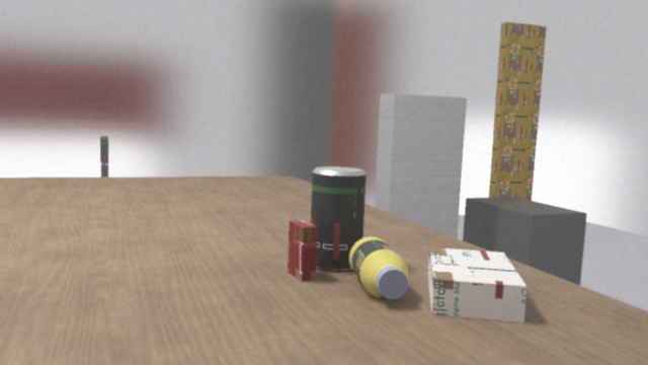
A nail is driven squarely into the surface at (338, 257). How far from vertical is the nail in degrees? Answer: 90 deg
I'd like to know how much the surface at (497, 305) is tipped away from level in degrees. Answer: 90 deg
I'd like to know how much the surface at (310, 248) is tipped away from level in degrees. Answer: 90 deg
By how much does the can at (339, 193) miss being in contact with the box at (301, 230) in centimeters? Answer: 2 cm
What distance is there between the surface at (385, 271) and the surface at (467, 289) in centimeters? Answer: 8 cm
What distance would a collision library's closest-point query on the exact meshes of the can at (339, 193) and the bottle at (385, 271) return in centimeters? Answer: 2 cm
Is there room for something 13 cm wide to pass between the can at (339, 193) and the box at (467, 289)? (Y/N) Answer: N
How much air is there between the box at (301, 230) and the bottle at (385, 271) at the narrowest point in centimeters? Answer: 4 cm
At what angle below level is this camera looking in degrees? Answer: 7 deg
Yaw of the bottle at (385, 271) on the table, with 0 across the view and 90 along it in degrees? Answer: 82 deg
